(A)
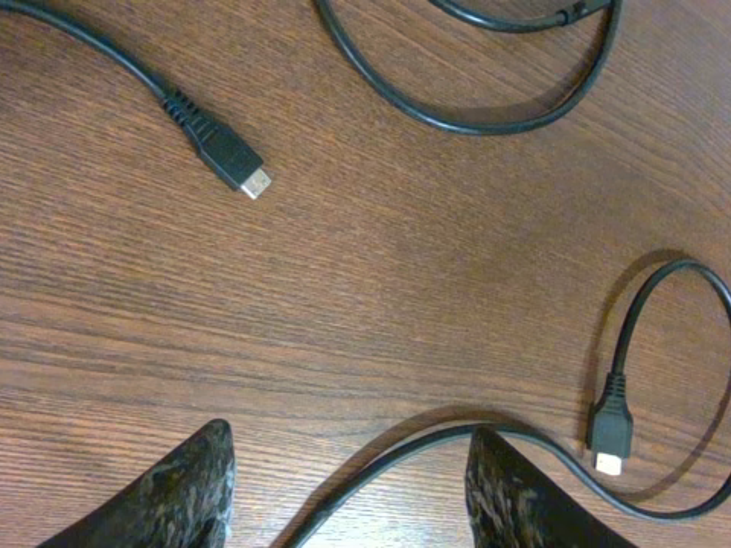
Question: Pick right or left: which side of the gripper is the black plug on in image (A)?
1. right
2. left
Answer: 1. right

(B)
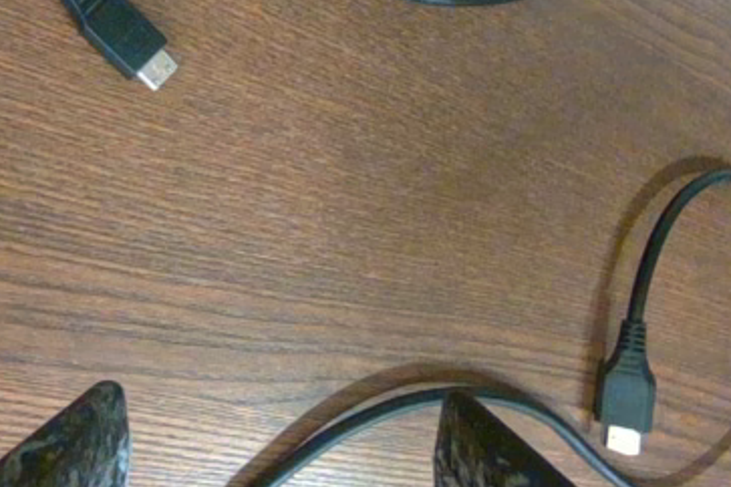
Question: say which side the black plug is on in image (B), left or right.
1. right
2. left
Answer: 1. right

